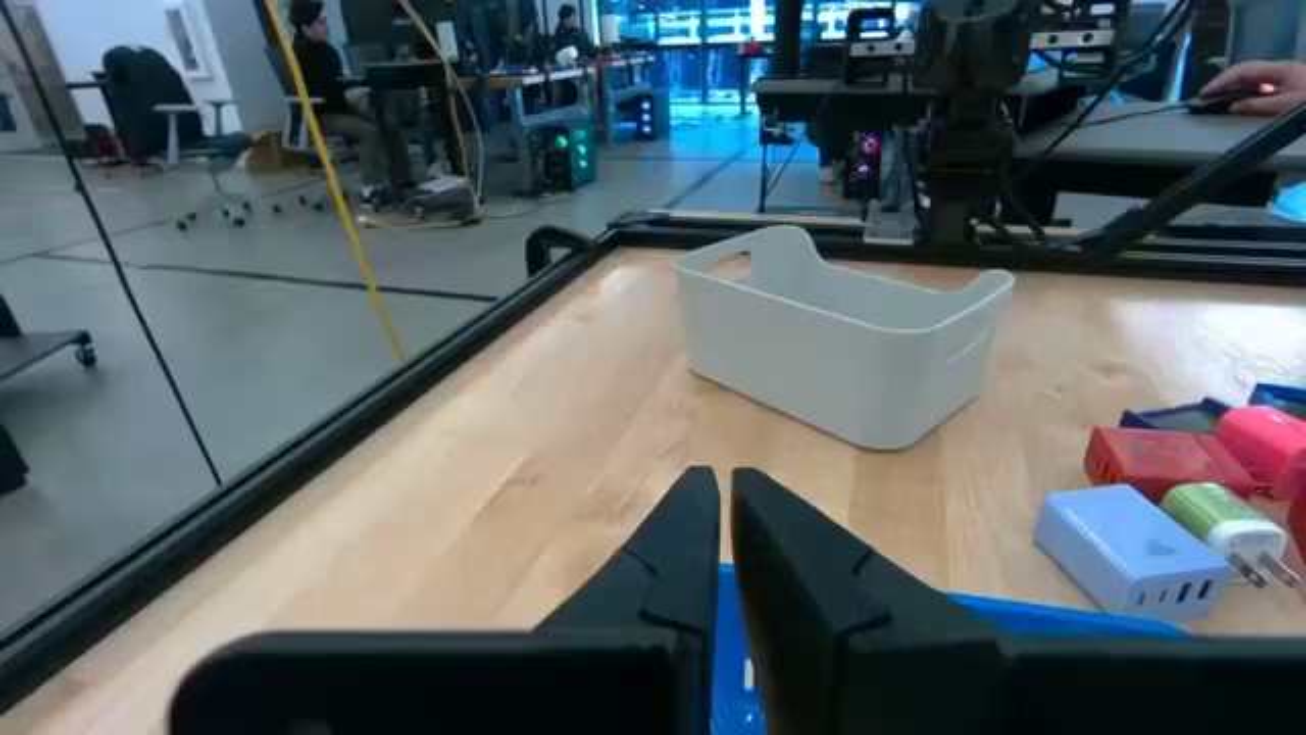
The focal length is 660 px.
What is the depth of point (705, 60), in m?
5.177
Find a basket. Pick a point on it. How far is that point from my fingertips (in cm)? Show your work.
Where the fingertips would meet: pixel (719, 489), depth ≈ 11.0 cm
Basket: pixel (854, 348), depth ≈ 37.9 cm
Forward = object depth − fingertip depth = 37.9 − 11.0 = 26.9 cm
Right of the fingertips ≈ 10.2 cm
Down from the fingertips ≈ -3.4 cm
Total distance = √(forward² + right² + down²) = √(26.9² + 10.2² + (-3.4)²) = 29.0 cm
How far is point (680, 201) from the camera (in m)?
4.305
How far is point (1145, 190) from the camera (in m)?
0.879
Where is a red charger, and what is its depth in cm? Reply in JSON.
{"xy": [1145, 458], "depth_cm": 33.6}
